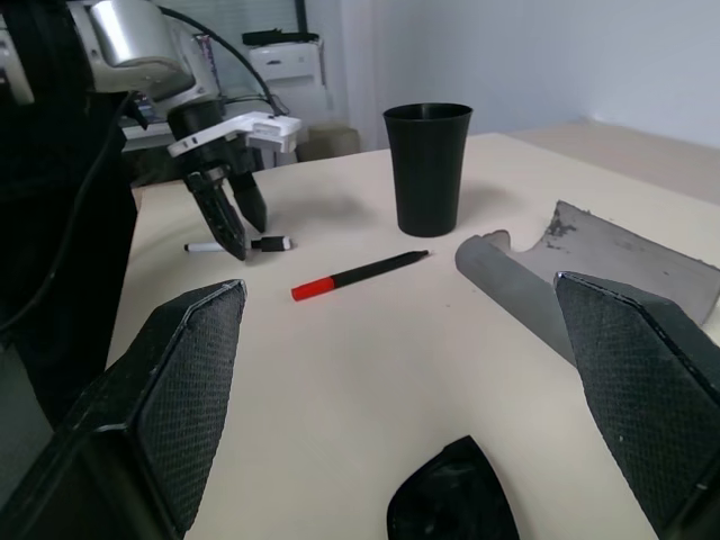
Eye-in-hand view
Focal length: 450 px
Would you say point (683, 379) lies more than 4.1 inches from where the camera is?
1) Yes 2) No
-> 2)
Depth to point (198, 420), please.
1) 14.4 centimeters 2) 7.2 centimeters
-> 2)
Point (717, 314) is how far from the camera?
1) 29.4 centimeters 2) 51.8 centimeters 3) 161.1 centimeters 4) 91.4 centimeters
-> 1)
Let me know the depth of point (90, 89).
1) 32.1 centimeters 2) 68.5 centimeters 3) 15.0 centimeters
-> 1)
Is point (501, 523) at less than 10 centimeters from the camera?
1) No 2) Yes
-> 1)
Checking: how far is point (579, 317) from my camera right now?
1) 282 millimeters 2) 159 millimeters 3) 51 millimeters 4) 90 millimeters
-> 4)
